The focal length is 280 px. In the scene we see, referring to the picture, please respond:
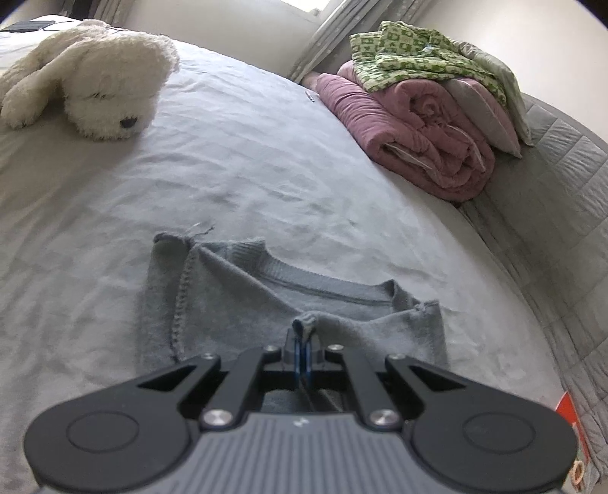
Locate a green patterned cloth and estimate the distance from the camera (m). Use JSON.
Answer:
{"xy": [410, 53], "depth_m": 0.691}

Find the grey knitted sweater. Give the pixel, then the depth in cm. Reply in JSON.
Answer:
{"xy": [273, 304], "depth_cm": 18.8}

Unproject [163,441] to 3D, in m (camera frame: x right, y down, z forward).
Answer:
(-0.030, 0.038, 0.049)

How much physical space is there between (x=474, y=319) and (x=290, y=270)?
320 mm

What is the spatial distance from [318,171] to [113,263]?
1.119 feet

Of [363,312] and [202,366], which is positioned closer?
[202,366]

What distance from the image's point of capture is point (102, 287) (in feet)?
0.458

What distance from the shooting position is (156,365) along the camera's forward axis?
0.403ft

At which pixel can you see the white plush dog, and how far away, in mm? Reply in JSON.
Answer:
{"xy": [94, 95], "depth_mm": 189}

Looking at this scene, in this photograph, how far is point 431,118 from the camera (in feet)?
2.201

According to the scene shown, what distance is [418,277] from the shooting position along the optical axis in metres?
0.360

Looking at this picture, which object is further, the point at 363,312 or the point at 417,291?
the point at 417,291

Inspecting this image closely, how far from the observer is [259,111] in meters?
0.511

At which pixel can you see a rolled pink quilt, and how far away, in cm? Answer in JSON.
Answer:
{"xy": [418, 133], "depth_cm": 68.0}

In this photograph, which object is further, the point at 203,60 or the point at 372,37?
the point at 372,37

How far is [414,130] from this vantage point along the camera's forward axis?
678 millimetres

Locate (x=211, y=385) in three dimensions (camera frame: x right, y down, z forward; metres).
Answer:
(-0.028, 0.037, 0.083)

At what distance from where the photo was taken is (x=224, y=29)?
1384 mm

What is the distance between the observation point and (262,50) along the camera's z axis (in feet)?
5.084

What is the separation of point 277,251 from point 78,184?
0.611 feet

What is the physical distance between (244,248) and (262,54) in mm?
2031

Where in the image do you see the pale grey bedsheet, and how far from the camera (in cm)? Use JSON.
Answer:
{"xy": [246, 171], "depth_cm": 31.3}
